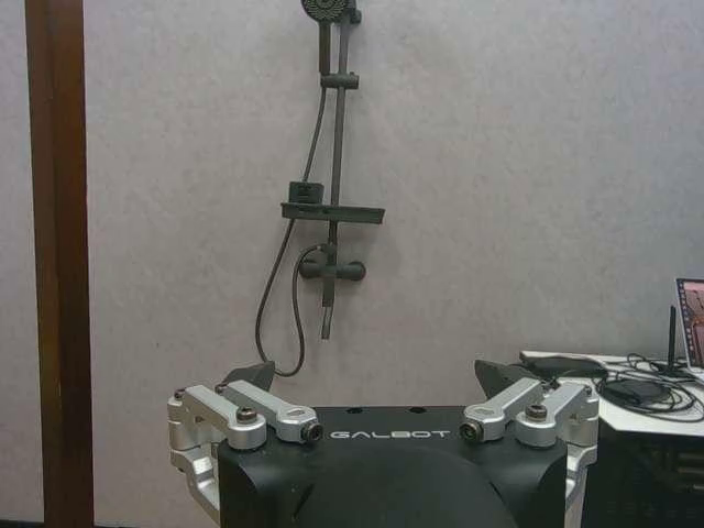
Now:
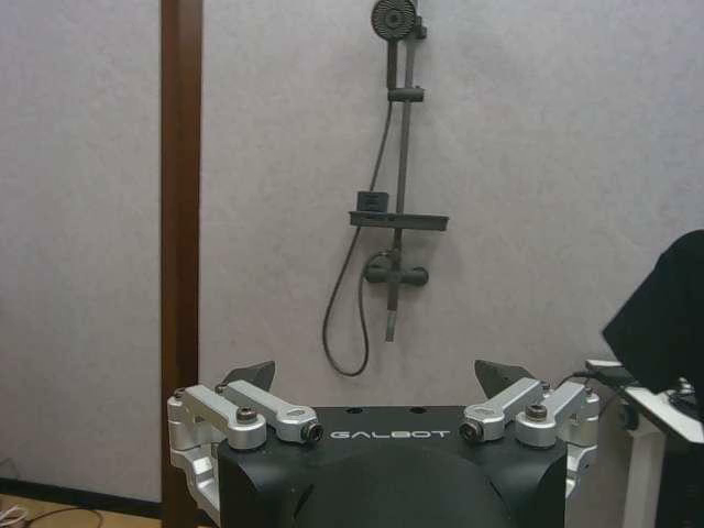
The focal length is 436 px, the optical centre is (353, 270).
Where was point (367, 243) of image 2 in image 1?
[302, 237]
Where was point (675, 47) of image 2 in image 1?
[600, 46]
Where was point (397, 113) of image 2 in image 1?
[331, 100]
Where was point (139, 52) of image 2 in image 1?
hidden
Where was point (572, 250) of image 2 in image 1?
[506, 243]
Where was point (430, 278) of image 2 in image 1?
[367, 273]
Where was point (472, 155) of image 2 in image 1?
[408, 146]
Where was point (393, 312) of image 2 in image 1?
[328, 309]
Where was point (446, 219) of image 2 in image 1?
[382, 211]
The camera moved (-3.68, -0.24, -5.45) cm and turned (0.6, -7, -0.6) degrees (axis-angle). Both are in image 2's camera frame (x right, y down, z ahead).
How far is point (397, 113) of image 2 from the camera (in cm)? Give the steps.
In image 1: (331, 100)
Lens distortion: small
Without the rotation = (331, 100) rotated by (-0.6, 7, 0.6) degrees = (386, 105)
Shift in x = 386 − 397 = -11 px
Pixels from centre = 386 − 353 = 33 px
Depth = (focal length × move right − pixels from centre × move ahead) / shift = (436 × (-3.68) − 33 × (-5.45)) / (-11) = (-1604.48 − (-179.85)) / (-11) = -1424.63 / (-11) = 129.5 cm
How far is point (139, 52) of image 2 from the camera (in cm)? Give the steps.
In image 1: hidden, so can't triangulate
Depth by eye ≈ 140.8 cm
